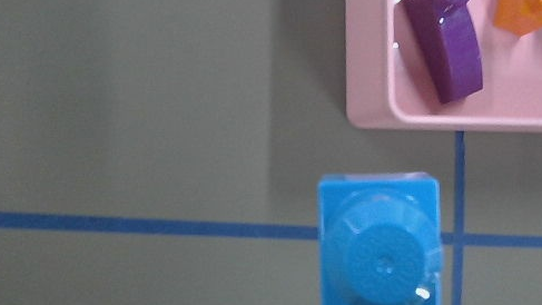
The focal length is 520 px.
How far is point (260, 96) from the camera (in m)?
0.387
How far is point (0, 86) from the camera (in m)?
0.332
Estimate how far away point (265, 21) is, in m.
0.395
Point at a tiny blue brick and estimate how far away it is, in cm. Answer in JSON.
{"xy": [381, 243], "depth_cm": 13.7}
